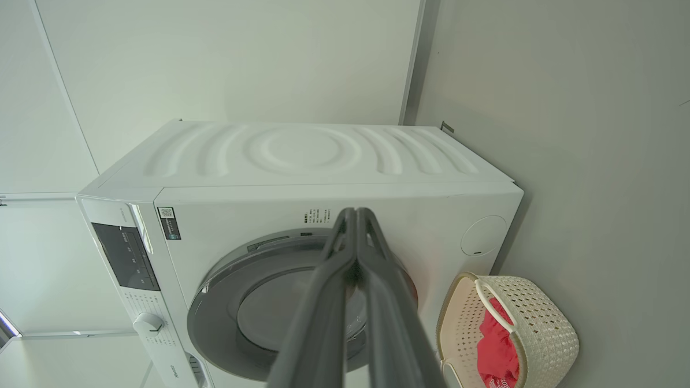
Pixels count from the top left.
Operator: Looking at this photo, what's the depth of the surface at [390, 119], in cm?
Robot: The surface at [390, 119] sits about 104.5 centimetres away.
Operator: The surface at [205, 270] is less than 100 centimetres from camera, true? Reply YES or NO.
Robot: YES
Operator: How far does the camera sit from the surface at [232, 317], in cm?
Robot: Maybe 56.0 centimetres.
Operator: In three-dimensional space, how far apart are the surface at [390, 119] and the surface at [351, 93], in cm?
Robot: Roughly 17.0 centimetres.
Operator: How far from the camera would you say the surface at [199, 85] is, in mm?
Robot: Depth: 916 millimetres.
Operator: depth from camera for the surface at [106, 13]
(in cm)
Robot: Roughly 79.6 centimetres.
